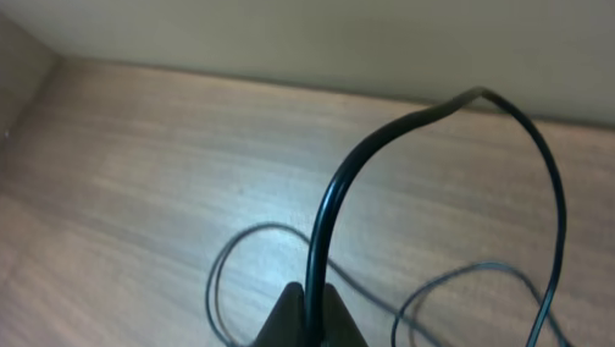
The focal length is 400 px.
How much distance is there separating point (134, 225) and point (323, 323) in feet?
1.60

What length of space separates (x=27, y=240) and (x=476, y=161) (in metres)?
0.62

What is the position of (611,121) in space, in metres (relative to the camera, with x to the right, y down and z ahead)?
(0.252, -0.043, 0.319)

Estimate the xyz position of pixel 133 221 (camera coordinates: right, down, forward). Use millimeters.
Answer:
(-222, 61, 510)

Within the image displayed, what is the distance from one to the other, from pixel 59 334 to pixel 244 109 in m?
0.35

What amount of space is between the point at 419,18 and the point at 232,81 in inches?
11.88

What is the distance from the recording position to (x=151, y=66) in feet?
2.07

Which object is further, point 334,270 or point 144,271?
point 144,271

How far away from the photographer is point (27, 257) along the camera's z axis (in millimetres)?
571

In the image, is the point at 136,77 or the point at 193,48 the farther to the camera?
the point at 136,77

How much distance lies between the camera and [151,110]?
586mm

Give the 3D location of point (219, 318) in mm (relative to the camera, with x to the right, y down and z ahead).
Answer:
(-89, 145, 404)

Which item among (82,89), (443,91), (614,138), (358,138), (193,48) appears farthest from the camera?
(82,89)

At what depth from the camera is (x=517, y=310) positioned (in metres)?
0.30

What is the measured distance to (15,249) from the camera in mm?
590

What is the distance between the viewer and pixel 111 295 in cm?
47.6

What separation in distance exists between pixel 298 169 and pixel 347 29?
156 mm

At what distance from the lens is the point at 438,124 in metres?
0.39

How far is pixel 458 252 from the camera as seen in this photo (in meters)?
0.33

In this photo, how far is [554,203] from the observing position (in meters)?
0.32

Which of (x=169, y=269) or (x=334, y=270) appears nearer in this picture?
(x=334, y=270)

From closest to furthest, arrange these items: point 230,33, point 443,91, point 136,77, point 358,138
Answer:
point 443,91 → point 358,138 → point 230,33 → point 136,77

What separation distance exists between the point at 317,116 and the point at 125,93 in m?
0.36
